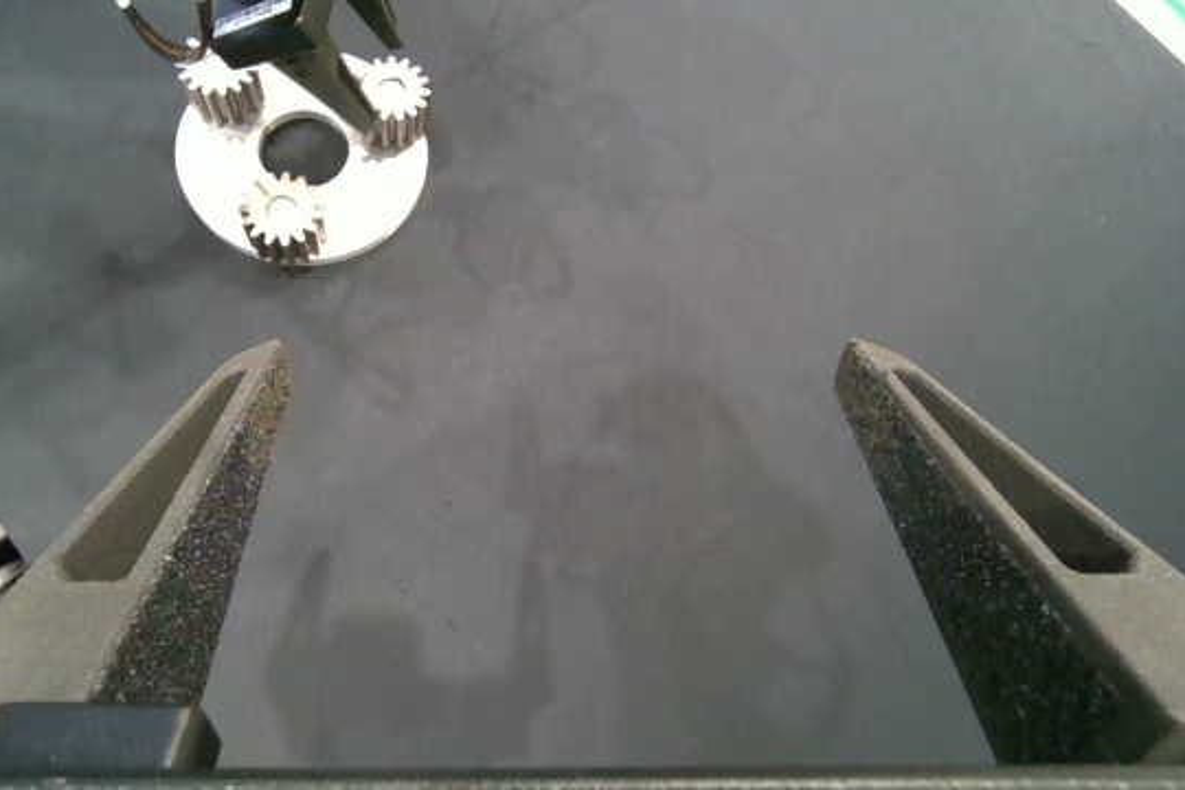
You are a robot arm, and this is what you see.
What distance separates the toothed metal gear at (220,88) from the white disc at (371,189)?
Approximately 93 mm.
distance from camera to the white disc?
Somewhere near 397 mm.
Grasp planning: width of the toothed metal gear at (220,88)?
About 38 mm across.
